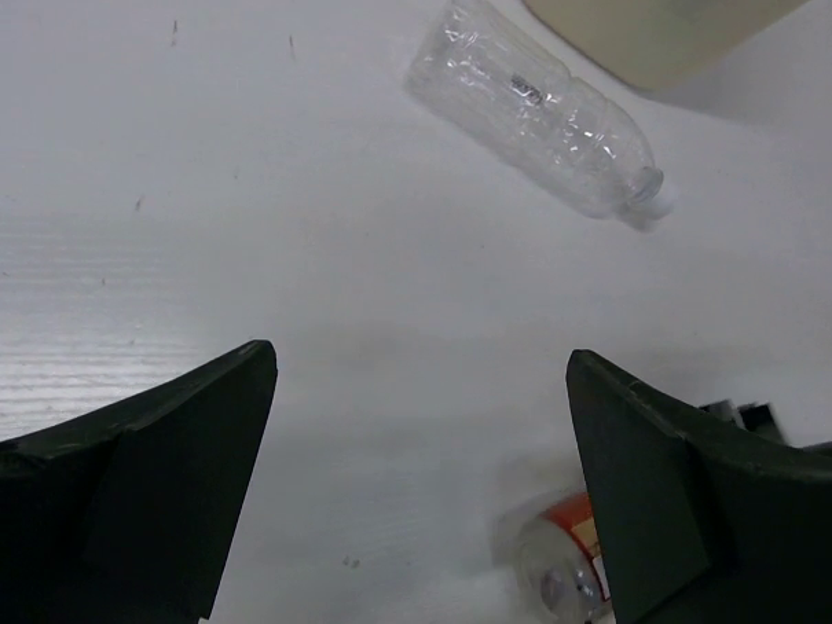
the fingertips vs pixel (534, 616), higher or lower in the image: higher
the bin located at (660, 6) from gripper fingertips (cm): 35.4
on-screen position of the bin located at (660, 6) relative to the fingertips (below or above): above
